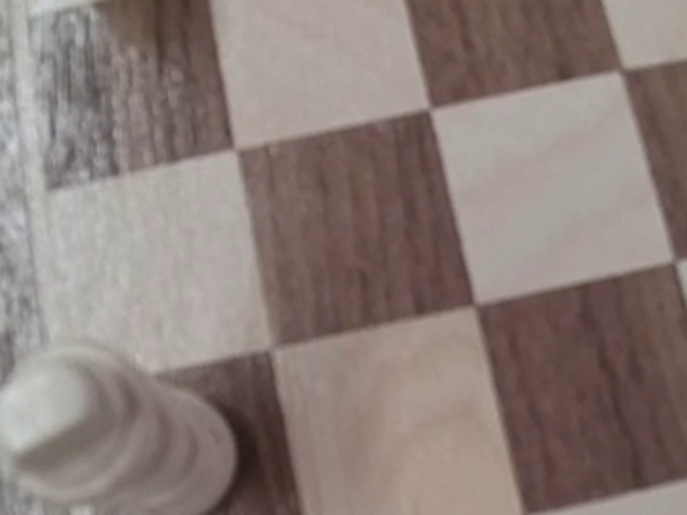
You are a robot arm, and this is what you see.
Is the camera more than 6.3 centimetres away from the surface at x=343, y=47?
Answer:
yes
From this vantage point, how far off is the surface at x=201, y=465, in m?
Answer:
0.128
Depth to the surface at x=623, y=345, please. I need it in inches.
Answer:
5.6
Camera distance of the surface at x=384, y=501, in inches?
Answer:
5.5
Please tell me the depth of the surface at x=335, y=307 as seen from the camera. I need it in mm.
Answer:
147
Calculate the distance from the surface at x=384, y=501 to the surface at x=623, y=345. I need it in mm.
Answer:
40
